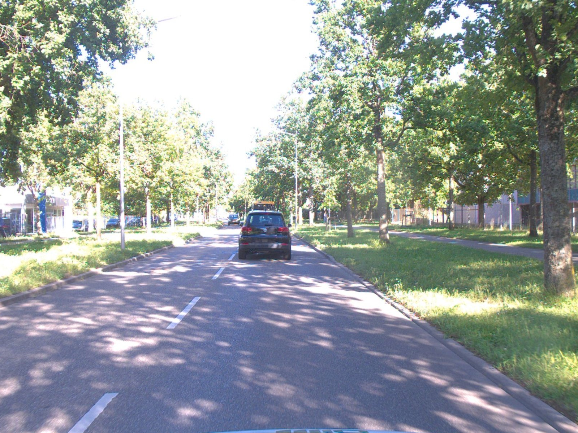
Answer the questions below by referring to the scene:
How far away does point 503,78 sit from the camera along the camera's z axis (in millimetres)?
9563

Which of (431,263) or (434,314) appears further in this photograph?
(431,263)

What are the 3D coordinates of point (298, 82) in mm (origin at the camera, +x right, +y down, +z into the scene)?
(389, -5010, 22764)

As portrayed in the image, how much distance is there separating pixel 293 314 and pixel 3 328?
4231mm

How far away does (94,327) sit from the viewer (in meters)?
8.28

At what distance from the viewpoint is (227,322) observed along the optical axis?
8.32 metres

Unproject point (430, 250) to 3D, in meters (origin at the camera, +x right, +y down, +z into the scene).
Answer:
(5.01, 1.15, 20.58)

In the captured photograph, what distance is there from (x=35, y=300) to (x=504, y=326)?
848 centimetres

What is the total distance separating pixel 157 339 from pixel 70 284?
7613 millimetres

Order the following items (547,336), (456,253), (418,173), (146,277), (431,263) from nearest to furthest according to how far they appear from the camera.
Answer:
(547,336) → (146,277) → (431,263) → (456,253) → (418,173)

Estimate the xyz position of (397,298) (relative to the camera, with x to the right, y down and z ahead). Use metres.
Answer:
(1.94, 1.39, 10.40)

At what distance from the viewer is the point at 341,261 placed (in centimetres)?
1899

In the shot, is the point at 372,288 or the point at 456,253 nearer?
the point at 372,288

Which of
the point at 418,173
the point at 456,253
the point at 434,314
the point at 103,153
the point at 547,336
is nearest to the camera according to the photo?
the point at 547,336

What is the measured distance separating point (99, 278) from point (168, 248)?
12590mm

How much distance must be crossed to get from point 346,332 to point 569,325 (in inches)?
110

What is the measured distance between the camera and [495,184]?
40482mm

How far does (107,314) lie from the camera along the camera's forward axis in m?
9.23

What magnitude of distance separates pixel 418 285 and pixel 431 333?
3702 millimetres

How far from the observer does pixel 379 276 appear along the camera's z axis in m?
13.1

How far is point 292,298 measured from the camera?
35.0 ft

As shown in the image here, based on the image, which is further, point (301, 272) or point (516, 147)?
point (516, 147)

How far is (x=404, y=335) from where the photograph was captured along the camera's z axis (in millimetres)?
7502
